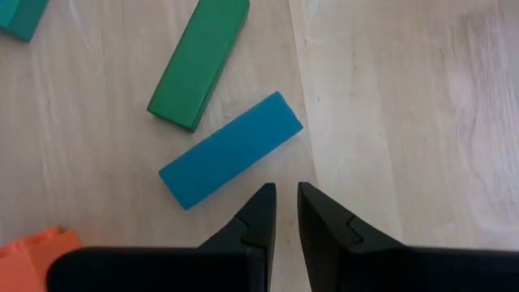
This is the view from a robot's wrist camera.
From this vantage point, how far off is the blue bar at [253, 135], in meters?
0.132
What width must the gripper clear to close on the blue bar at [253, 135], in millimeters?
23
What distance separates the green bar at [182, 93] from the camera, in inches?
5.1
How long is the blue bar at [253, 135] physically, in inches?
2.8
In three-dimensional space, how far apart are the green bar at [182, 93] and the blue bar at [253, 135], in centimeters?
4.0
